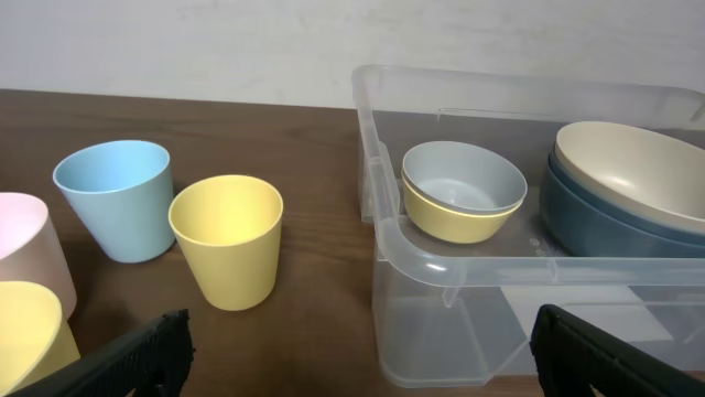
Fingertips to the blue cup at x=114, y=176, what's the distance? 12.0in
How far in front of the end effector tip, along its axis, is the pale pinkish cup at x=33, y=260? 4.1in
How far does the small yellow bowl at x=458, y=227 lie from the point of view of this shot? 12.9in
Lateral offset direction of the pale pinkish cup at x=33, y=260 relative to the TCP: left or right? Left
How far should the hand move laterally to line up with the container at x=476, y=277? 2.1in to the right
The gripper needs to line up with the blue bowl at x=593, y=235; what side-to-side move does that take? 8.2in to the right
quick check: the small yellow bowl at x=458, y=227 left or right of the tool tip Right
